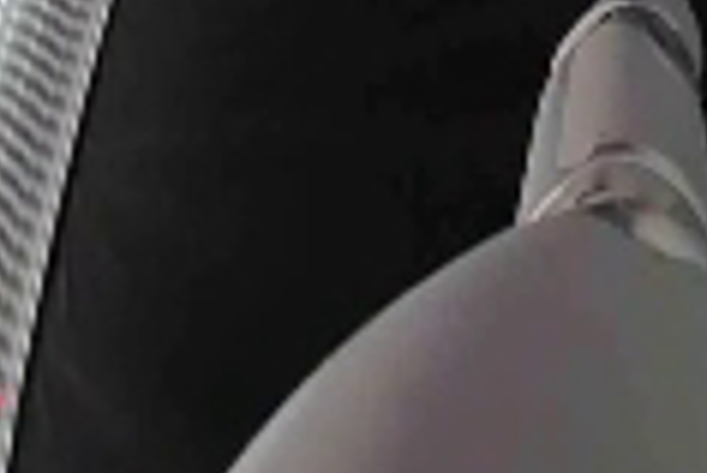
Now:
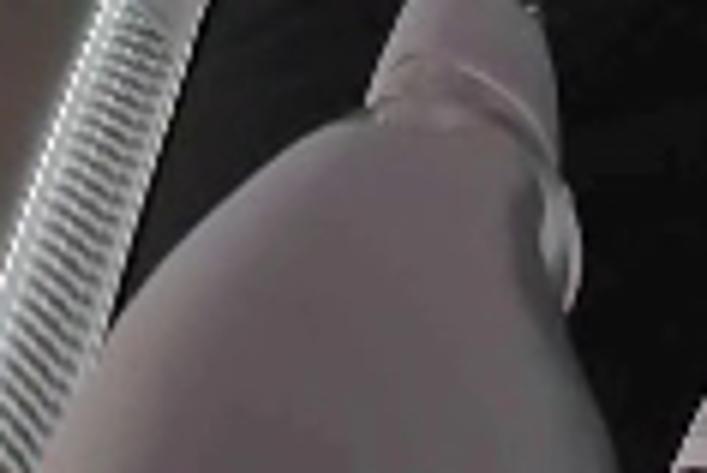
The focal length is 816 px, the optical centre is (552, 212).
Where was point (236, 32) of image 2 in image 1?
out of view
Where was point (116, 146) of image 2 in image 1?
[57, 38]
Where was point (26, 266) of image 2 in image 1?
out of view
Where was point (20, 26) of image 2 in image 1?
out of view
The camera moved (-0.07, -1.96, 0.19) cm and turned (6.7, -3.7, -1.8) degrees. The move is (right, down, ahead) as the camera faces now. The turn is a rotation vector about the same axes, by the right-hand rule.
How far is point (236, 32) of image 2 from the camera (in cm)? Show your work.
In image 1: out of view, so can't triangulate
Depth ≈ 161.0 cm
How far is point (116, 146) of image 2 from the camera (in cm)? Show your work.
In image 1: (57, 38)
Lens distortion: too large to triangulate
Depth ≈ 157.8 cm
